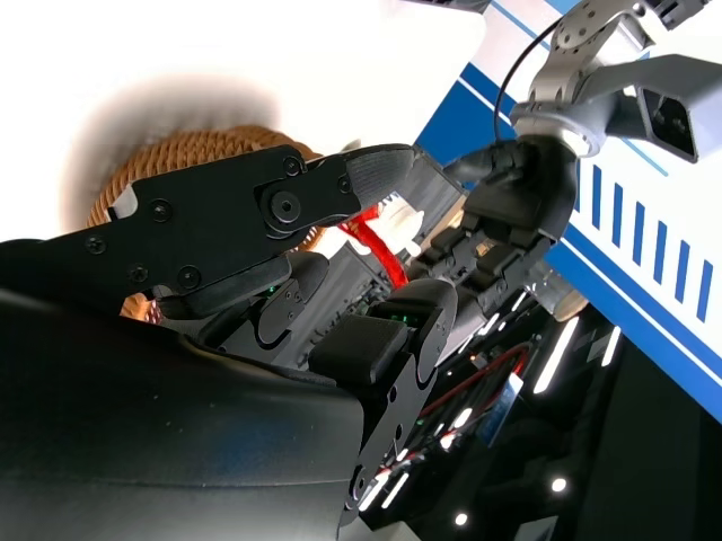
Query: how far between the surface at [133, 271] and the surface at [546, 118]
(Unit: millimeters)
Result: 348
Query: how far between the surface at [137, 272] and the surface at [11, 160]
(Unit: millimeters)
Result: 223
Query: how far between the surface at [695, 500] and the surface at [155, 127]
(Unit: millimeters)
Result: 3235
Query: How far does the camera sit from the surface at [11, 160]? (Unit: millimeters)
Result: 227
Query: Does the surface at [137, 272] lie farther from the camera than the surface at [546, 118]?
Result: no
